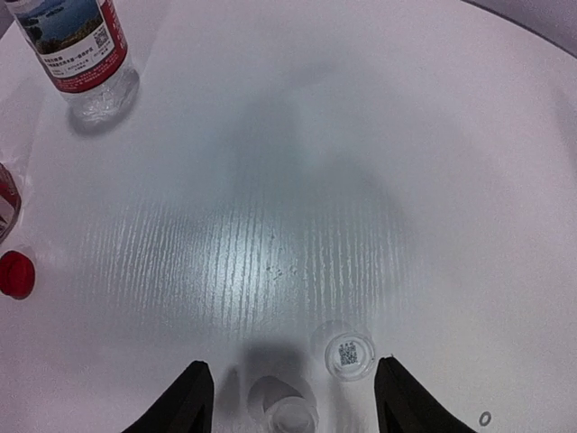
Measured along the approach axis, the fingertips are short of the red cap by 2.8 inches.
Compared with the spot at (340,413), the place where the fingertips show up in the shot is higher.
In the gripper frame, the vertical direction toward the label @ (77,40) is up.
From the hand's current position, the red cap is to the left.
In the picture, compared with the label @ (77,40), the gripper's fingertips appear lower.
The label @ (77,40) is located 8.2 inches from the end effector's fingertips.
